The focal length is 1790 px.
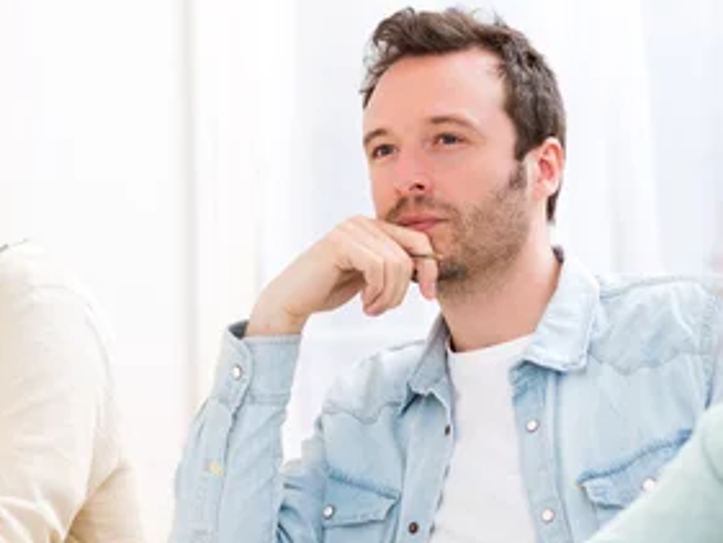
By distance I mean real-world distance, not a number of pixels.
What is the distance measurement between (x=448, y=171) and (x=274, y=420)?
414 millimetres

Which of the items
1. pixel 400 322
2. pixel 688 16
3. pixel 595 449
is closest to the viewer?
pixel 595 449

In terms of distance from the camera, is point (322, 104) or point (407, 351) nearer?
point (407, 351)

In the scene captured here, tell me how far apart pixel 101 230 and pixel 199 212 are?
0.66ft

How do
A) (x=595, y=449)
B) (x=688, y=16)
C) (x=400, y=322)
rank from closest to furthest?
(x=595, y=449) → (x=688, y=16) → (x=400, y=322)

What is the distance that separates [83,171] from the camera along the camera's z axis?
3.72 m

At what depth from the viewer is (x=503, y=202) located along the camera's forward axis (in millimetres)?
2210

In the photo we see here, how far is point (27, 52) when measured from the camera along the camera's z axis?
368 cm

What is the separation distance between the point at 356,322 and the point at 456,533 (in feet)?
4.92

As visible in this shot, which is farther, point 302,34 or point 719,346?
point 302,34

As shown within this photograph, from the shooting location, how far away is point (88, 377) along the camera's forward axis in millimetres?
2340

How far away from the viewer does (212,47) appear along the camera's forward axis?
3748 millimetres

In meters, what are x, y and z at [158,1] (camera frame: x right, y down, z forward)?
(-0.42, -0.56, 3.80)

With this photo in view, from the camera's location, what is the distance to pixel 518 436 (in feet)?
6.70

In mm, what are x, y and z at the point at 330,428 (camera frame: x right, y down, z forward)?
(-37, 187, 2137)

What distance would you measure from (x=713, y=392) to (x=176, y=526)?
621 mm

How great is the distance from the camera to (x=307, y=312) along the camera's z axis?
205cm

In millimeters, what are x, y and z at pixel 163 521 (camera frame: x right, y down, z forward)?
(-414, 523, 3768)

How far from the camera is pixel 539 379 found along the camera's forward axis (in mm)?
2058

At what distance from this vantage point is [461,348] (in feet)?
7.18

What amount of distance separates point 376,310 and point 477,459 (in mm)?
212

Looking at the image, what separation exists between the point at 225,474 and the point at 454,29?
25.9 inches

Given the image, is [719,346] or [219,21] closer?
[719,346]
